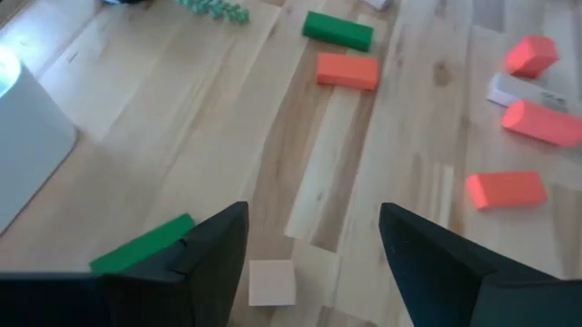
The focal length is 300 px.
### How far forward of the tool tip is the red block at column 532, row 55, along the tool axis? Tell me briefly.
About 23.1cm along the axis.

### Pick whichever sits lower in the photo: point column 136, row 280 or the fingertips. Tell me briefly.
In the photo, point column 136, row 280 appears lower than the fingertips.

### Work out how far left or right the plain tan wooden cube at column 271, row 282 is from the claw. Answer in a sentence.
I'd say 2.6cm left.

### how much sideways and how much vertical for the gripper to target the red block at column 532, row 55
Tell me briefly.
24.0cm right and 6.0cm up, then it's aligned.

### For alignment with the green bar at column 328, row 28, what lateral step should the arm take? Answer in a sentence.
It comes to 2.8cm right.

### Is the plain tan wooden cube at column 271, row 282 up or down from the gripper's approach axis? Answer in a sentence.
Shift down.

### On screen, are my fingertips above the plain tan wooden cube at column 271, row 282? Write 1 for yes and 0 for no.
1.

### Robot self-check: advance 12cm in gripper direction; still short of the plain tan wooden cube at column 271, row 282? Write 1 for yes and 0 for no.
0

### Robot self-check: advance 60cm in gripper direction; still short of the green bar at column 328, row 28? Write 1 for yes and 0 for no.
0

